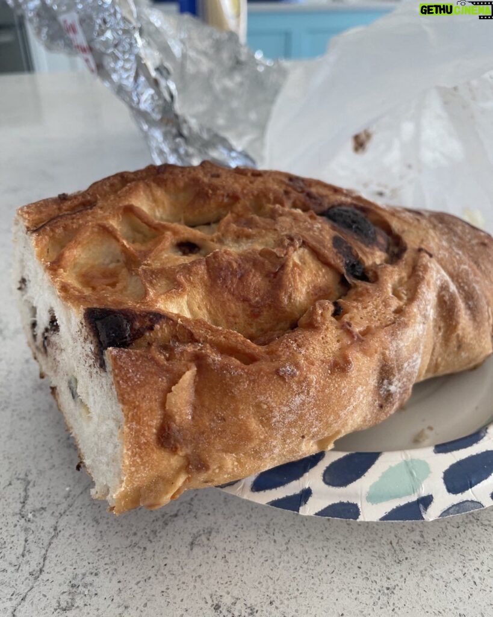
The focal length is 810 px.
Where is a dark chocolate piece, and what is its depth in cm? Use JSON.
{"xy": [119, 328], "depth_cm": 27.6}
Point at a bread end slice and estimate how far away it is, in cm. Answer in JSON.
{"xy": [70, 370], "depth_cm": 30.1}
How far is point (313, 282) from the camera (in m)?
0.316
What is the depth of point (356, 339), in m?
0.295
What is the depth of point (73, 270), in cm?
30.7
